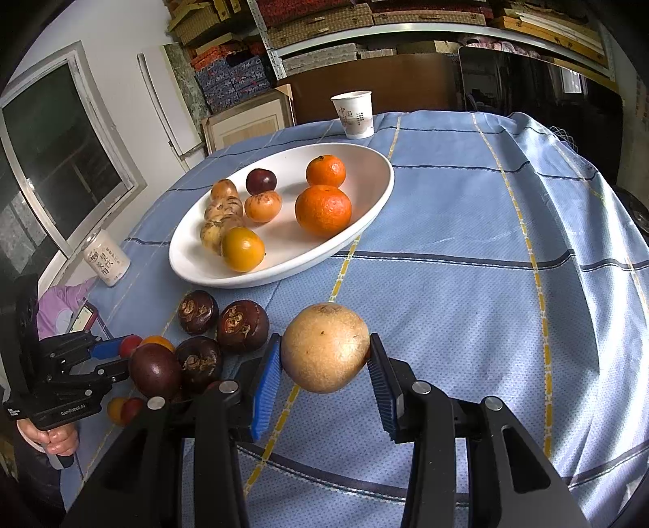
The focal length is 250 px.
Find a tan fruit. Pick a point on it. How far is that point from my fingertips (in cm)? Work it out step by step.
Where the fingertips would meet: at (328, 346), depth: about 12.9 cm
Tan fruit: at (325, 343), depth: about 10.4 cm
Forward = object depth - fingertip depth = 10.4 - 12.9 = -2.5 cm
Right of the fingertips: about -0.1 cm
Down from the fingertips: about -0.8 cm
Total distance = sqrt(forward^2 + right^2 + down^2) = sqrt((-2.5)^2 + (-0.1)^2 + (-0.8)^2) = 2.6 cm
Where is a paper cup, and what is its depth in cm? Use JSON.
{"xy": [352, 105], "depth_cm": 34.7}
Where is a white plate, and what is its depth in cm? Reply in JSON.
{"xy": [284, 248], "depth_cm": 22.4}
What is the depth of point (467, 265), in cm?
17.0
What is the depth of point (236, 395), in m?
0.07
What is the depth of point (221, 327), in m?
0.17
